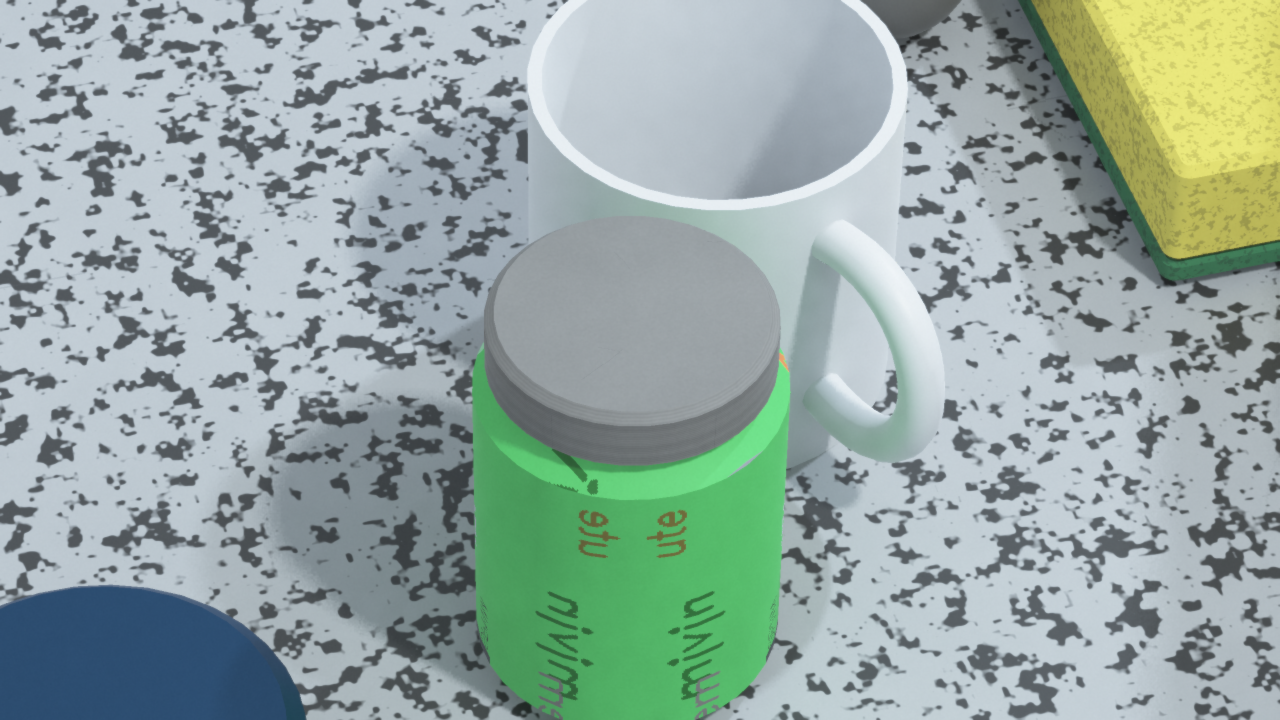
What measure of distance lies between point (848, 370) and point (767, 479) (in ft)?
0.289

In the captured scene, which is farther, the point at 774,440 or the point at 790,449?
the point at 790,449

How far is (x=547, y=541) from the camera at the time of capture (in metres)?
0.883

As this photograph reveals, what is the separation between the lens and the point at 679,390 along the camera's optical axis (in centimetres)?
86.0

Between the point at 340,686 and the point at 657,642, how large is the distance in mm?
75

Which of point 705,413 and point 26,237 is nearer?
point 705,413

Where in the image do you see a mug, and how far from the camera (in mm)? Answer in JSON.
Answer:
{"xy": [747, 137], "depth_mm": 1006}

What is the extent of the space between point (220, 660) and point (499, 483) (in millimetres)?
66

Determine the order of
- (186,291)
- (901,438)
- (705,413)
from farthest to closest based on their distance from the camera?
1. (186,291)
2. (901,438)
3. (705,413)

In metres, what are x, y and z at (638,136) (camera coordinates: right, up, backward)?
(0.000, 0.050, -1.002)

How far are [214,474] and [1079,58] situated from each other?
8.95 inches

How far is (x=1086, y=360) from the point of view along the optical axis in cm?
100.2

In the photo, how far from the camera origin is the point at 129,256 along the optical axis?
3.350 feet

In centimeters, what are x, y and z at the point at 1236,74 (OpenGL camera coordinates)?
(13.5, 6.4, -101.3)

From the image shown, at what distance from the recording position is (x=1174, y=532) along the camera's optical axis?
96.6 centimetres

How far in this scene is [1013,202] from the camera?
3.404 ft

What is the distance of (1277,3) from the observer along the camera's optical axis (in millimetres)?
1030

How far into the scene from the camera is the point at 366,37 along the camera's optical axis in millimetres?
1075
